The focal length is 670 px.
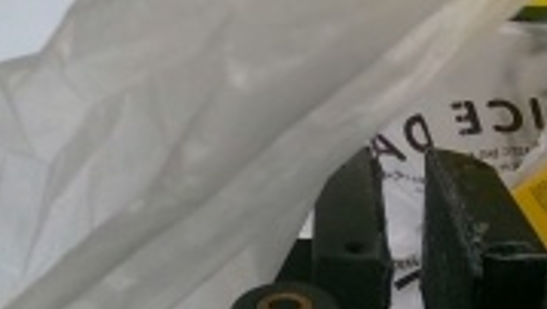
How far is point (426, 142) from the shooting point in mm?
247

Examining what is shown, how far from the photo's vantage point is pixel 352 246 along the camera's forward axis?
0.081 m

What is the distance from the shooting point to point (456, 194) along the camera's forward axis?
0.090m

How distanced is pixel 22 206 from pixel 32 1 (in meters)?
0.094

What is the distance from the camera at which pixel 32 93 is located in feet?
0.710

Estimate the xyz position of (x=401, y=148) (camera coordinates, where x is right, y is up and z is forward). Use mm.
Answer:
(48, 2, 246)

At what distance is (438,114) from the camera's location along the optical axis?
249 mm

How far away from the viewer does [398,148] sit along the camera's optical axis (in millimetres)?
246

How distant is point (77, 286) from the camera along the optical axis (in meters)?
0.182

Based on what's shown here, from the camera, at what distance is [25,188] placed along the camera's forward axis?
0.204m

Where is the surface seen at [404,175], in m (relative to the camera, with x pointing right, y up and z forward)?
(0.049, -0.008, 0.243)

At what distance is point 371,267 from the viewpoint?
0.078m

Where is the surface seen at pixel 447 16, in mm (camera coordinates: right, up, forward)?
(35, 27, 132)
